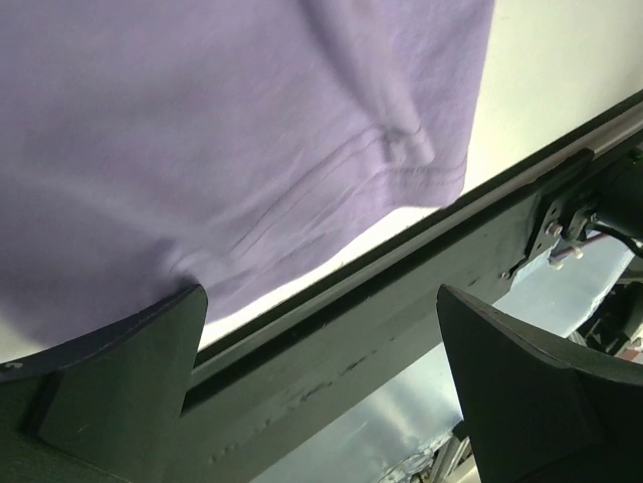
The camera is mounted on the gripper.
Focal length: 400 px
[INFO] the lavender cloth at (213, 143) depth value: 12.0 cm
[INFO] the lavender cloth lateral side relative to the gripper: Left
